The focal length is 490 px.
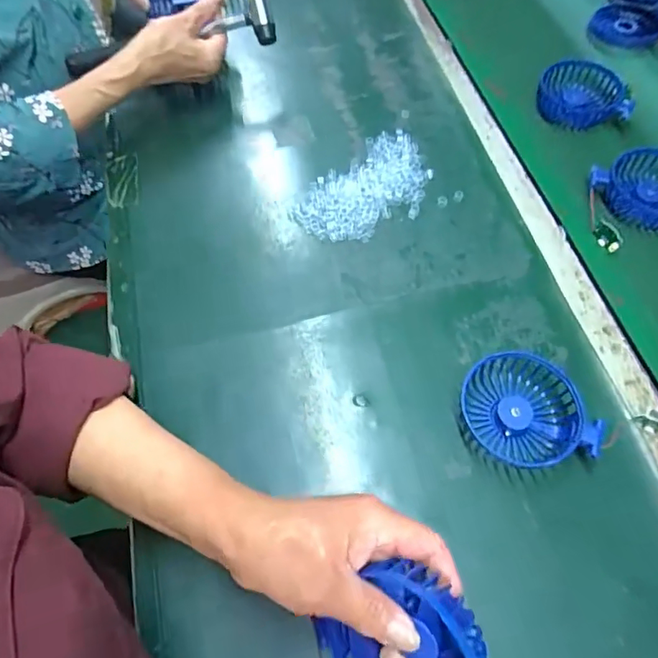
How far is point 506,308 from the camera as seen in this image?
44.9 cm

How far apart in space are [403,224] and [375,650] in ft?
1.201

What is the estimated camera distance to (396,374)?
1.386 feet

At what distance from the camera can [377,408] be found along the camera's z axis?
1.347 feet

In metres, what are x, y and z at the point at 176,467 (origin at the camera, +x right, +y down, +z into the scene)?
(-0.094, 0.085, 0.304)

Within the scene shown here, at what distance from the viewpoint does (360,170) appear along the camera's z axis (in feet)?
1.711

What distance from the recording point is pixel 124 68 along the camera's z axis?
1.639ft

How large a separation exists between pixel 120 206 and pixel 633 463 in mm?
535

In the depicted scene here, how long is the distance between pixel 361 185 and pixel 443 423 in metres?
0.255

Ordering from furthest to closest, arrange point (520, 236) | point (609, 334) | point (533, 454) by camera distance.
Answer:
point (520, 236), point (609, 334), point (533, 454)

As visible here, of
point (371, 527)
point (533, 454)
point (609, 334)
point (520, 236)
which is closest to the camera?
point (371, 527)

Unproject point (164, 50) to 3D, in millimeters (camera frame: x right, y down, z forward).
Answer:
(-171, -290, 513)

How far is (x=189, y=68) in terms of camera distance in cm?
53.3

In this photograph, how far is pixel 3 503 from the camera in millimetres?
229

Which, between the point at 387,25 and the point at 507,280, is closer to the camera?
the point at 507,280

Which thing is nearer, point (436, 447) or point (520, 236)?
point (436, 447)

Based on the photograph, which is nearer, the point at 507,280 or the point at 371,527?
the point at 371,527

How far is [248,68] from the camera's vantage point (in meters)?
0.623

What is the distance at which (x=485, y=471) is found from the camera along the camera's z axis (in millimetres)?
388

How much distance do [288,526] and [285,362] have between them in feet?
0.605

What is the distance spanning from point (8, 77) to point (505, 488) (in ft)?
2.035

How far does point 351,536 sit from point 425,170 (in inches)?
15.48

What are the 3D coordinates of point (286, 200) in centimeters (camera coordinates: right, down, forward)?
(-4.4, -13.4, 51.5)
